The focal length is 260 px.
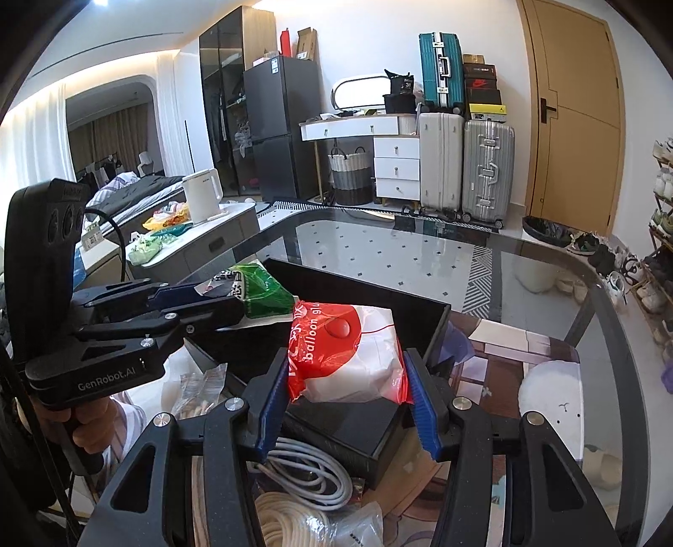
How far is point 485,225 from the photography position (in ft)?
5.180

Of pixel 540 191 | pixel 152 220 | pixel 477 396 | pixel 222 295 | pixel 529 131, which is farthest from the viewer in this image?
pixel 540 191

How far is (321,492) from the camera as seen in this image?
4.60 inches

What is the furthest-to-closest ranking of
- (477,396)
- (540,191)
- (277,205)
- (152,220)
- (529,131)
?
(277,205), (540,191), (529,131), (152,220), (477,396)

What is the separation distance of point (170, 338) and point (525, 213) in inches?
95.38

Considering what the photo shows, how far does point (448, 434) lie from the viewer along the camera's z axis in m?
0.065

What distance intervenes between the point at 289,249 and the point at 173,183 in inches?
72.96

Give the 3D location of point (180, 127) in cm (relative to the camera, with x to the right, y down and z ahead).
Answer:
(-220.1, -214.4, 231.3)

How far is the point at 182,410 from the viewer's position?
0.364 feet

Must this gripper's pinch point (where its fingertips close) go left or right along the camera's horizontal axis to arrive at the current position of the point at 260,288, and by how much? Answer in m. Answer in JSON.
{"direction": "left", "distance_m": 0.062}

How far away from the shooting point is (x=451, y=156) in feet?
4.771

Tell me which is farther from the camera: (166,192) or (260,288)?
(166,192)

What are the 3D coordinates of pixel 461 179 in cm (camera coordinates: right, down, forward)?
(77.4, -77.2, 154.0)

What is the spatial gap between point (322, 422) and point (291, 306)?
91mm

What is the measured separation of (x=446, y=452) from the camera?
6.1 centimetres

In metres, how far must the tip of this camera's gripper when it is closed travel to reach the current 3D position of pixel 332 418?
0.079

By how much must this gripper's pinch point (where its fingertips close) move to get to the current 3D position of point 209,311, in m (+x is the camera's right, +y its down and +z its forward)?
(-0.084, -0.025, 0.009)

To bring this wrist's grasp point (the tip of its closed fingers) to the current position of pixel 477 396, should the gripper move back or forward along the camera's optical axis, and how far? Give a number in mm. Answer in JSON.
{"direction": "forward", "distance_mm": 56}

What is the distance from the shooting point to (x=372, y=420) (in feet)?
0.577

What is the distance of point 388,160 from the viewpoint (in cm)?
170.5

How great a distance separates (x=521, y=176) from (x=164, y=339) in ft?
7.785

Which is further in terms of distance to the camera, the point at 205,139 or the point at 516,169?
the point at 205,139

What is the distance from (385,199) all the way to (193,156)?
2.595 meters

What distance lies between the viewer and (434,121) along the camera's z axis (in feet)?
4.478

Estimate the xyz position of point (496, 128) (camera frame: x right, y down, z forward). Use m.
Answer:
(0.919, -1.022, 1.180)

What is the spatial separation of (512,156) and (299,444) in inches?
71.21

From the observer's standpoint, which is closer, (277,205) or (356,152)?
(356,152)
